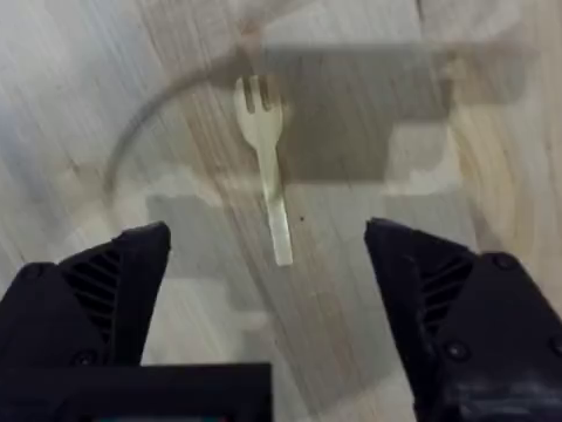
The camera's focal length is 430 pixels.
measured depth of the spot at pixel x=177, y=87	0.233 m
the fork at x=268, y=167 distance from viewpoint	0.244 m
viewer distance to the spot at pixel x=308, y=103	0.234 m
